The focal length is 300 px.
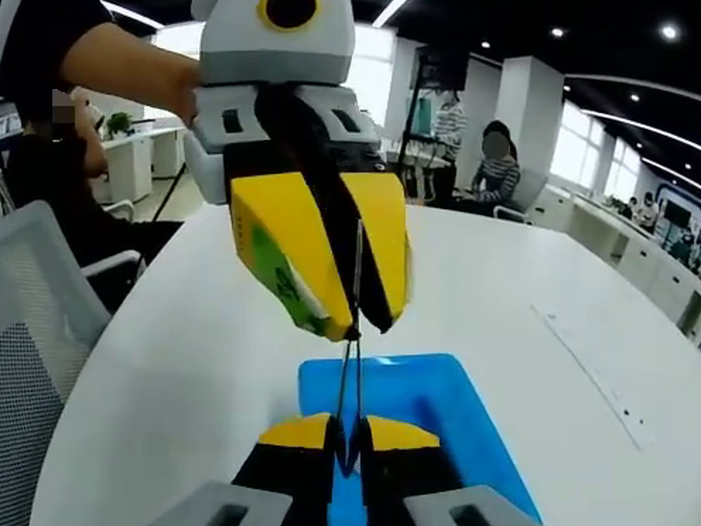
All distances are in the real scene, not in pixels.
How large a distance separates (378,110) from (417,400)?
4.424 metres

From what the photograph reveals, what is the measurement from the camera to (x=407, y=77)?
12.321ft

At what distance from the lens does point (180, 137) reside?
131.12 inches

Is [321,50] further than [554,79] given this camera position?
No

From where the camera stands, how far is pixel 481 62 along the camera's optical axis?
366.3cm

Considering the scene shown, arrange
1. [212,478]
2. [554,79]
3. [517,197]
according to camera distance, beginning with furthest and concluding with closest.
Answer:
1. [554,79]
2. [517,197]
3. [212,478]

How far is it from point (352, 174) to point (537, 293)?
0.493 m

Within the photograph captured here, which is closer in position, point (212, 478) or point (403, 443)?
point (403, 443)

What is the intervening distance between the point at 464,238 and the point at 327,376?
1.719 feet

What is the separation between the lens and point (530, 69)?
2.917 metres

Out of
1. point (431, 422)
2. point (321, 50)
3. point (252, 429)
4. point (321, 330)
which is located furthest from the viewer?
point (431, 422)

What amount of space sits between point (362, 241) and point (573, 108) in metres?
5.978

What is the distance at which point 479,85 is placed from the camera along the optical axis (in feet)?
12.587

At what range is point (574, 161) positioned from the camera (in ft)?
13.179

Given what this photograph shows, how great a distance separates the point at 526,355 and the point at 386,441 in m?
0.301

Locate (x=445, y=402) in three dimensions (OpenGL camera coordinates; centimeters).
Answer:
(7.6, -10.9, -20.9)

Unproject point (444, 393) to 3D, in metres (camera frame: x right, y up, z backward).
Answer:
(0.075, -0.103, -0.213)

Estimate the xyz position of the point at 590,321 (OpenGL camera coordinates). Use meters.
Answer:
(0.418, -0.094, -0.389)

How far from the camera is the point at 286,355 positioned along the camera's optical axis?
261 millimetres

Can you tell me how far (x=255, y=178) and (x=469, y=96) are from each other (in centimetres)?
501.8

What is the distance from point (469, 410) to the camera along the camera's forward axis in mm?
181

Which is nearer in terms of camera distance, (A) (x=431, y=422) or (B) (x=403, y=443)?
(B) (x=403, y=443)

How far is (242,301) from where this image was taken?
321 mm
